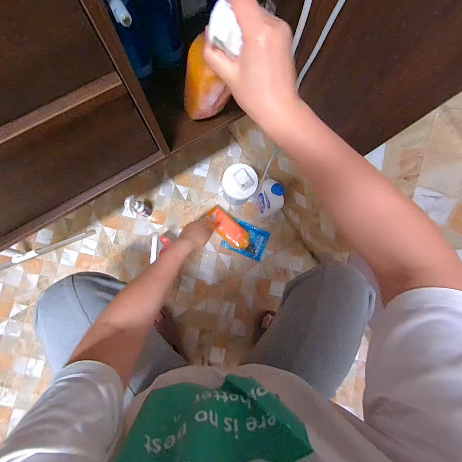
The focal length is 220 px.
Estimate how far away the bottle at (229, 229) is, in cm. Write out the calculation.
Endpoints: (208, 211), (247, 247)
Physical span ≈ 18.9 cm
Apparent span = √((247 − 208)² + (247 − 211)²) = 53 px
Distance = focal length × physical span ÷ apparent span = 220 × 18.9 ÷ 53 = 78.5 cm
